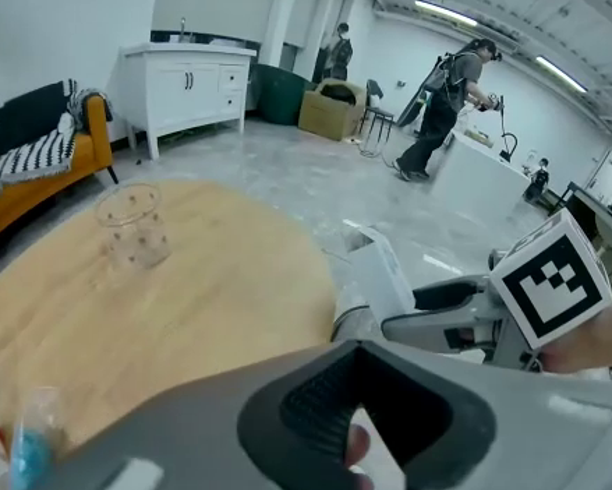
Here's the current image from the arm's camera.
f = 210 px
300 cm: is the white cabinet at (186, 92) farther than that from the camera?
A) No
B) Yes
A) No
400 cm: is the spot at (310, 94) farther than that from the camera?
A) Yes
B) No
B) No
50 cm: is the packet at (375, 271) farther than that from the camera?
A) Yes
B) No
B) No
